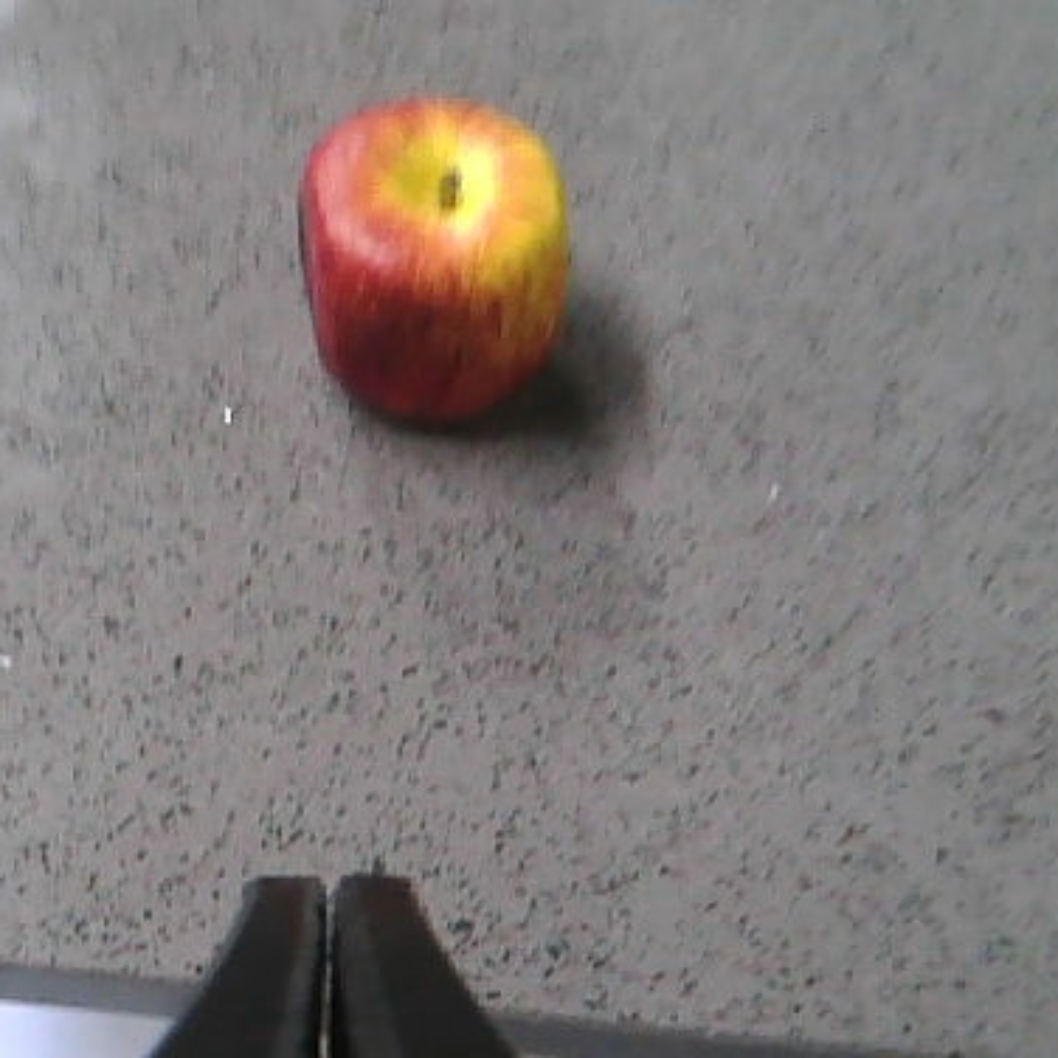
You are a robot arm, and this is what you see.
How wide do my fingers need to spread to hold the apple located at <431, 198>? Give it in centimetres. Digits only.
6.3

